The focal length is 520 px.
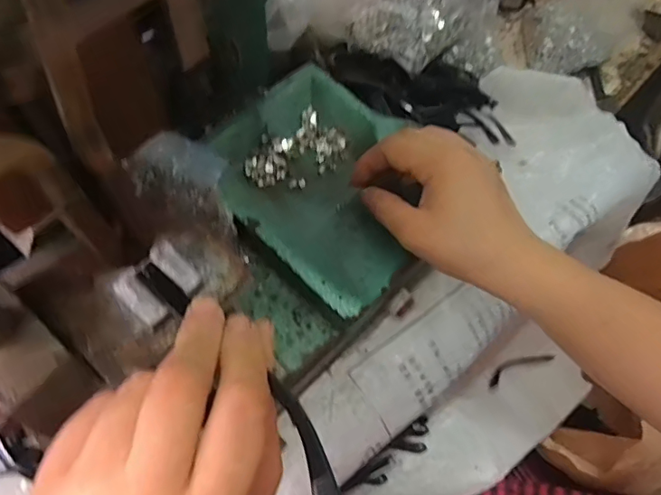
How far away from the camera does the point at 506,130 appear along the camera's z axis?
509 mm

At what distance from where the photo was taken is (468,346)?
42.5 centimetres

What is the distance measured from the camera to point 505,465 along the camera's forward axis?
0.458 metres

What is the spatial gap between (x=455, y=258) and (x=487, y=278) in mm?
23

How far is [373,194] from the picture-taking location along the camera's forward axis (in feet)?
1.193

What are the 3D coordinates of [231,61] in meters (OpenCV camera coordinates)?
(-0.072, -0.135, 0.382)

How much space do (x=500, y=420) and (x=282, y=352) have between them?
27.7 centimetres

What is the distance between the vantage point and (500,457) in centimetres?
46.5

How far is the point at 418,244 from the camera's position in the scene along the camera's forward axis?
32.9 centimetres

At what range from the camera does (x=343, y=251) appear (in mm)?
388

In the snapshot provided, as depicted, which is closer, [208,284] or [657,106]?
[208,284]

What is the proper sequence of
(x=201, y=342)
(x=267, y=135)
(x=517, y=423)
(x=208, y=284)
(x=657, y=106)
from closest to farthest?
(x=201, y=342) → (x=208, y=284) → (x=267, y=135) → (x=517, y=423) → (x=657, y=106)

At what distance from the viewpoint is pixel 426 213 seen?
12.78 inches

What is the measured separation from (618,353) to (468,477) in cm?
20.3

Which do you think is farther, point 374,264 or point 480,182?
point 374,264

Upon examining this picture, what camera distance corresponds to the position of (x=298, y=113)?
0.441 m

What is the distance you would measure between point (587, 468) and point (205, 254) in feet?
1.762

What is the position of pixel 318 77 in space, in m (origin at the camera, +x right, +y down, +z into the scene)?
(-0.010, -0.147, 0.451)

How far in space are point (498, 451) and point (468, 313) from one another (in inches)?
5.62

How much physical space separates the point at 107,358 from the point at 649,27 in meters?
0.732

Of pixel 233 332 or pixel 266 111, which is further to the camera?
pixel 266 111

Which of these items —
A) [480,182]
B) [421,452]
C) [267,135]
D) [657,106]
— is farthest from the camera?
[657,106]

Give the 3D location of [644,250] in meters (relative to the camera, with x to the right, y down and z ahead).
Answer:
(0.455, 0.005, 0.760)
